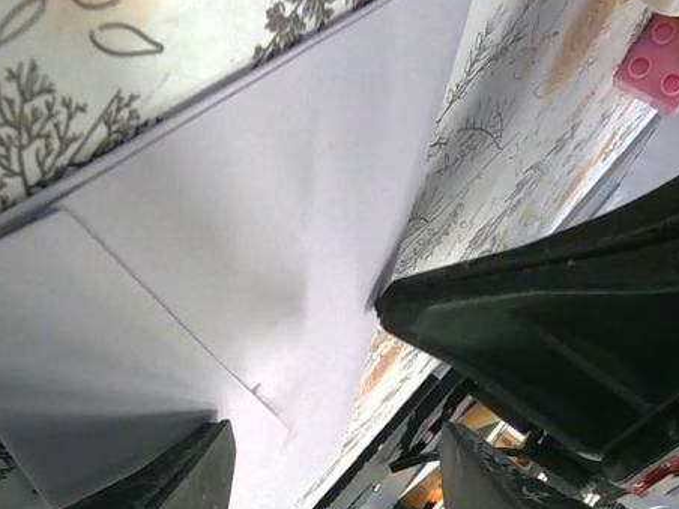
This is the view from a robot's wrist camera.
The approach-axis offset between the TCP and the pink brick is 200 mm.
